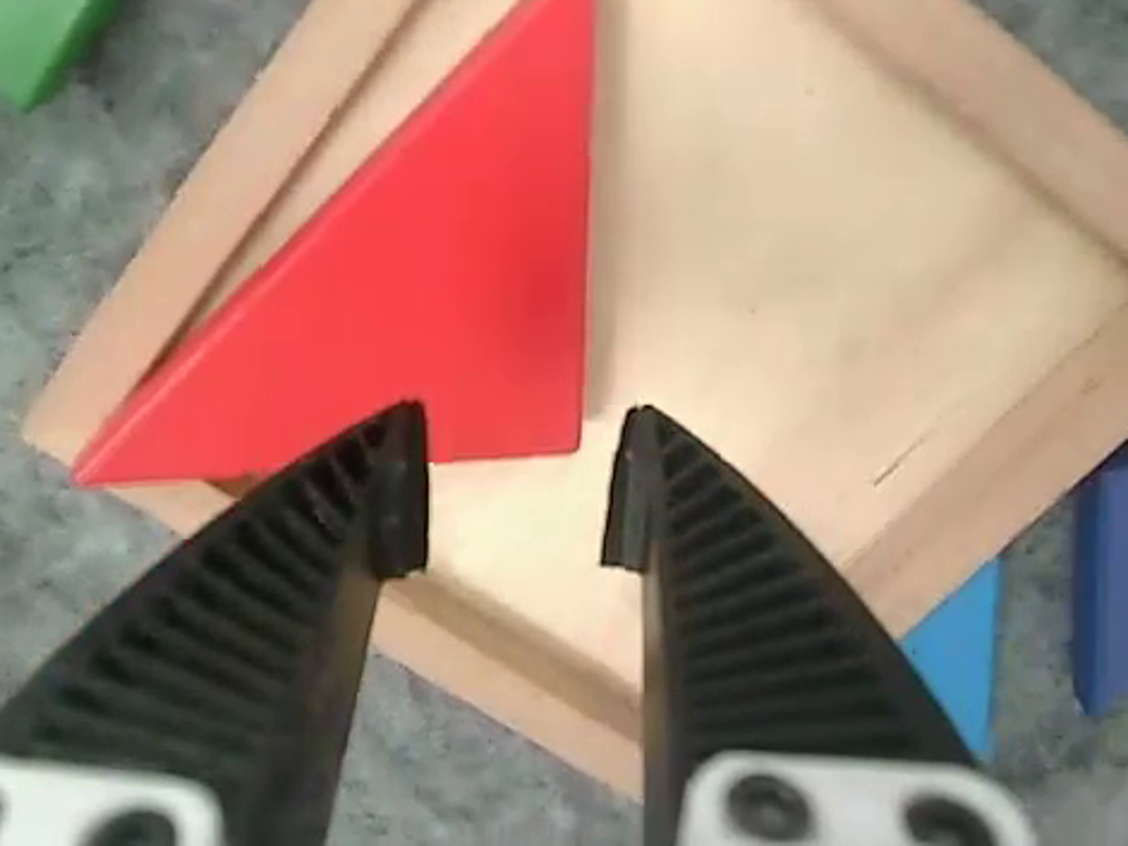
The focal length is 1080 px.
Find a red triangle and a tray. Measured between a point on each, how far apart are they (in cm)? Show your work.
Red triangle: at (422, 307), depth ~ 15.3 cm
Tray: at (872, 10), depth ~ 13.7 cm
Difference in the image plane ~ 7.0 cm
Depth difference = 15.3 - 13.7 = 1.6 cm
Distance = sqrt(difference in the image plane**2 + depth difference**2) = sqrt(7.0**2 + 1.6**2) = 7.2 cm
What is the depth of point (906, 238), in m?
0.155
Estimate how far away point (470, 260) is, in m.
0.150
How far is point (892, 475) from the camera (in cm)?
16.7
